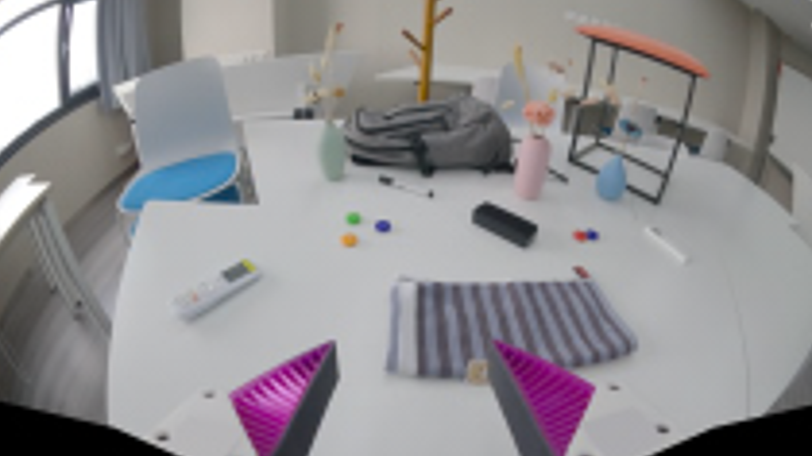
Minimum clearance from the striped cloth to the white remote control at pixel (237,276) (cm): 21 cm
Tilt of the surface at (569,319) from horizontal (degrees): 3 deg
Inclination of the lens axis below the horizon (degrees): 35 deg
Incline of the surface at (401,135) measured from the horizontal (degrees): 36 deg
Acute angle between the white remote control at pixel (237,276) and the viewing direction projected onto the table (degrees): 35 deg
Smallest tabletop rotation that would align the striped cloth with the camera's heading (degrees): 89 deg
